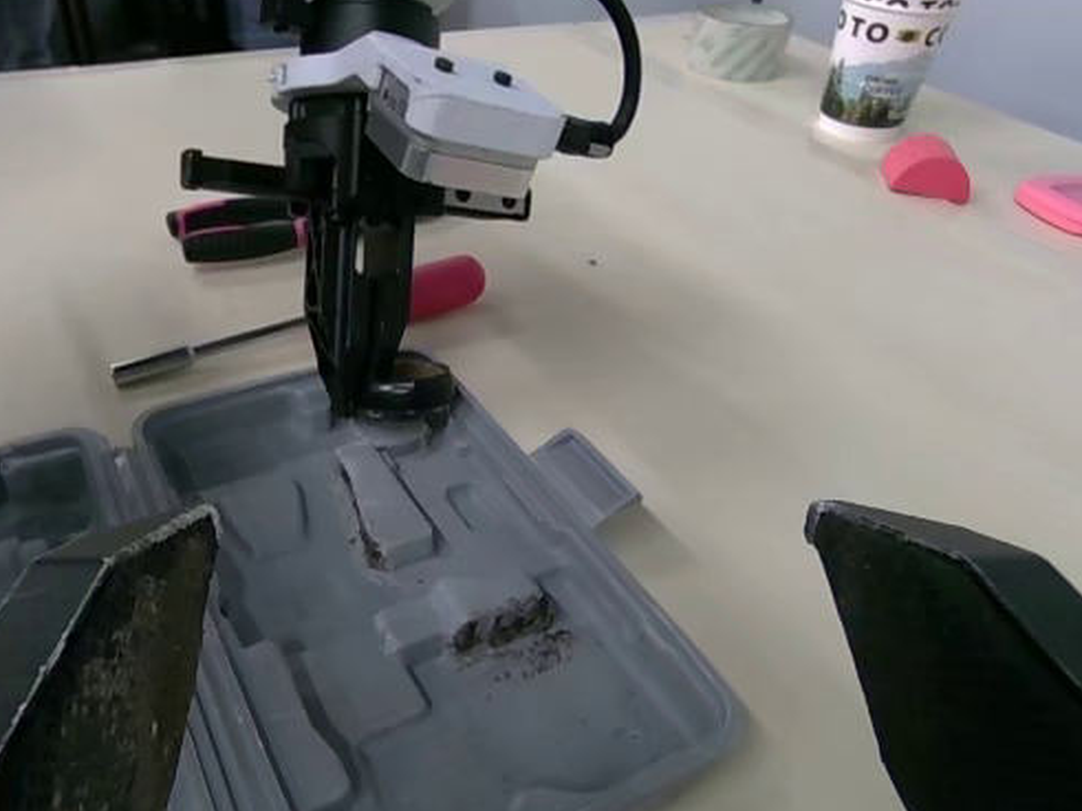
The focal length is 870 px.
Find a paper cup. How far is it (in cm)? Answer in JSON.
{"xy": [884, 51], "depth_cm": 53.3}
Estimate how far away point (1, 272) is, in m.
0.434
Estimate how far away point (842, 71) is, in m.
0.556
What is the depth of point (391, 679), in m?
0.242
